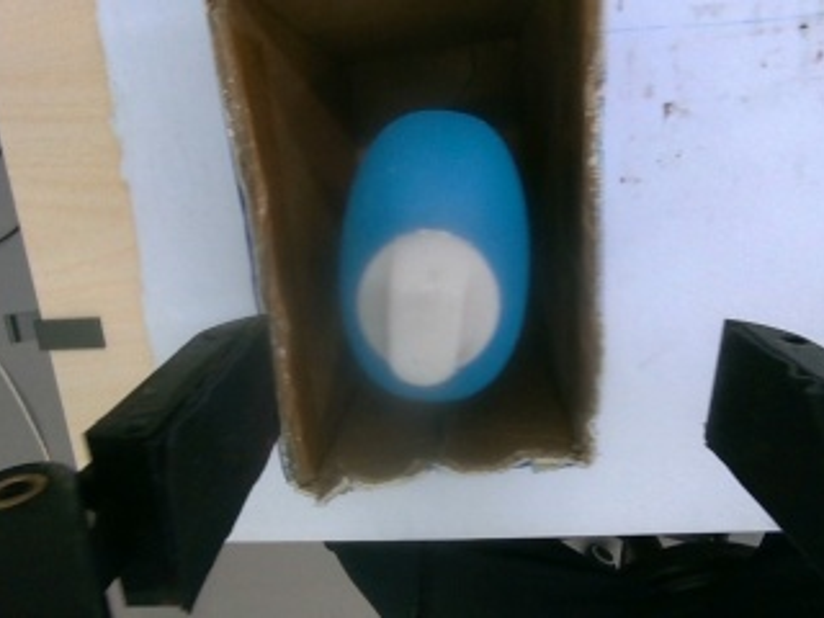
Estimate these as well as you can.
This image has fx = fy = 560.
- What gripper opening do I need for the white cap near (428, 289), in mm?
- about 32 millimetres
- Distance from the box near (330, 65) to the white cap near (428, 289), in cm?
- about 18.0 centimetres
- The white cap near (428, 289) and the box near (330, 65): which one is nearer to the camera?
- the white cap
